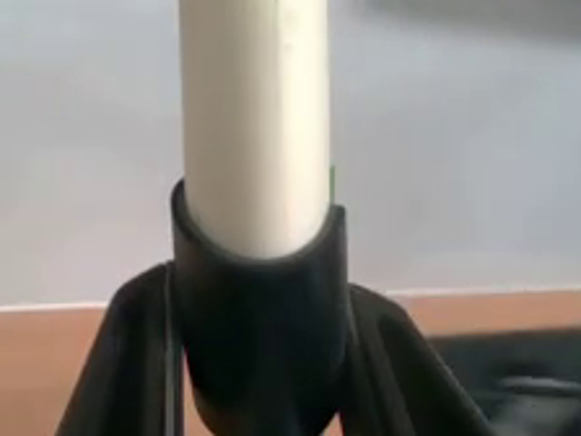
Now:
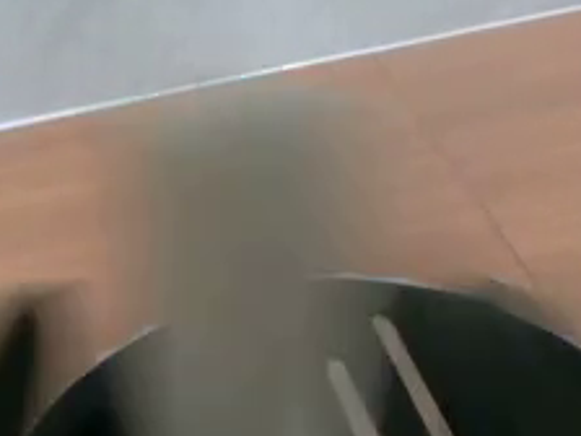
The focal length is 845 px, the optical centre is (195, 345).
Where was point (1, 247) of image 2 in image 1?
out of view
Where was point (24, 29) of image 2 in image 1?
out of view
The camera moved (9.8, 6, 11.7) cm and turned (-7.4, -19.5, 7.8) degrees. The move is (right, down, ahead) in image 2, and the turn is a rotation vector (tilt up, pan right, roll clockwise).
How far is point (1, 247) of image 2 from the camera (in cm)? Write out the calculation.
Same point in image 1: out of view, so can't triangulate
Depth by eye ≈ 52.4 cm
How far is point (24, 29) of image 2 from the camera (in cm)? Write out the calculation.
Same point in image 1: out of view, so can't triangulate
Depth by eye ≈ 58.6 cm
